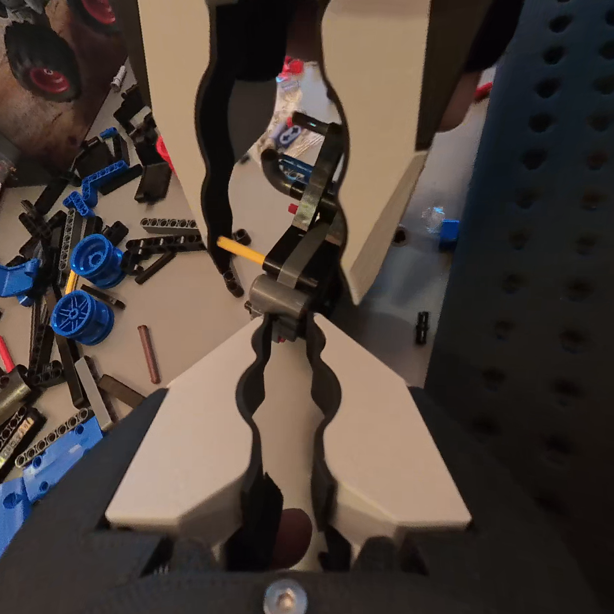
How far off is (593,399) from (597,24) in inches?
7.43

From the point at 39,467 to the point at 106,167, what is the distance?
0.226 m

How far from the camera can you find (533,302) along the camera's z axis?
0.153m

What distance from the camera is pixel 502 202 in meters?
0.177

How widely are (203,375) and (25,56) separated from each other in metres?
0.317

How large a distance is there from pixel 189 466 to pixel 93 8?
15.67 inches

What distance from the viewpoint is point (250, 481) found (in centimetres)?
6.6

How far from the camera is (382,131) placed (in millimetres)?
103

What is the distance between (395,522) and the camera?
5.9 centimetres

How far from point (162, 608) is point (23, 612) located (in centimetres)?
2.1

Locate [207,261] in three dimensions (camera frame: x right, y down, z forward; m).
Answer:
(-0.065, -0.027, 0.231)

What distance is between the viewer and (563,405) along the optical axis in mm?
134

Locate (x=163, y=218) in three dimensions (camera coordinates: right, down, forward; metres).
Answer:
(-0.102, -0.060, 0.257)

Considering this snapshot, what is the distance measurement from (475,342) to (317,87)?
21.2 cm

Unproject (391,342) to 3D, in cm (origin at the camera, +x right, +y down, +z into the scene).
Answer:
(4.1, 2.0, 18.0)

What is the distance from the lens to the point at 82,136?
1.044 feet

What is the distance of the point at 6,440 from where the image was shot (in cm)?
20.1

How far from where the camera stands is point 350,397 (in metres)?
0.089
